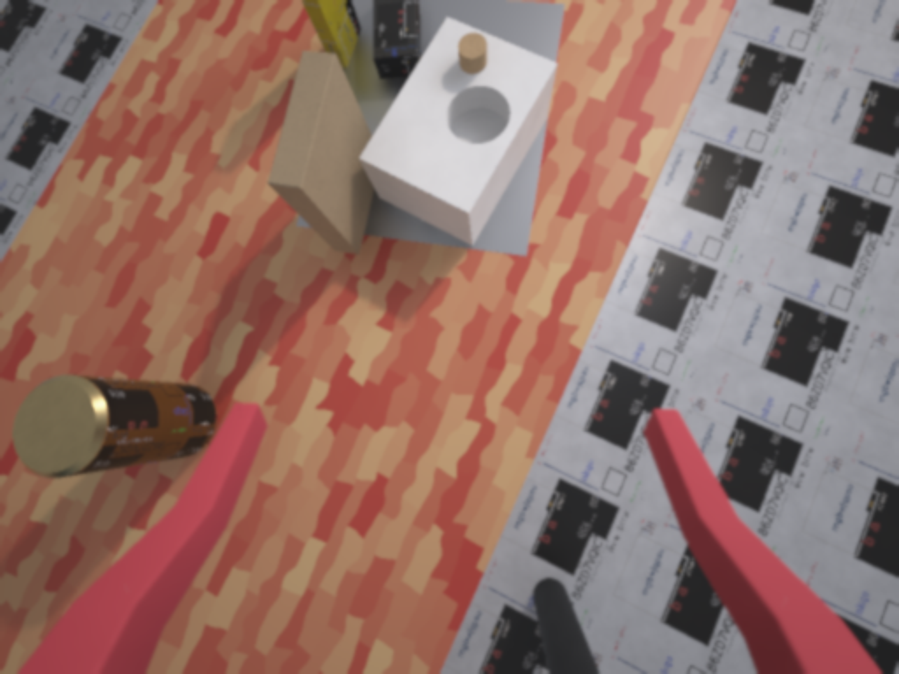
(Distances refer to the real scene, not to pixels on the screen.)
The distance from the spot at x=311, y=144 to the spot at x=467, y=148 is 119 mm.
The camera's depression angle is 79°.
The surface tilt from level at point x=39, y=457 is 0°.
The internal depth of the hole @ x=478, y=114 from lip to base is 27 mm.
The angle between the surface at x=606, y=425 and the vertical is 90°.
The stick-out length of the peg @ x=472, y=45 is 16 mm.
